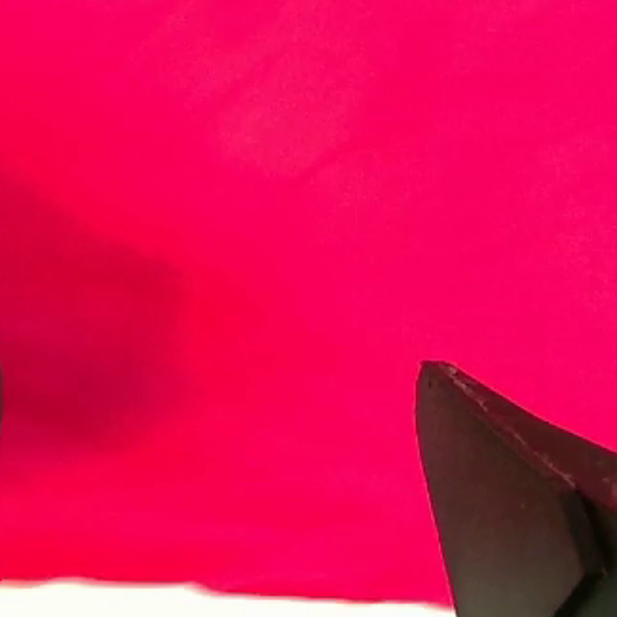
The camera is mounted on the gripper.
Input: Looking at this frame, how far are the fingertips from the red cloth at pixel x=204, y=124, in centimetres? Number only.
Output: 9.5
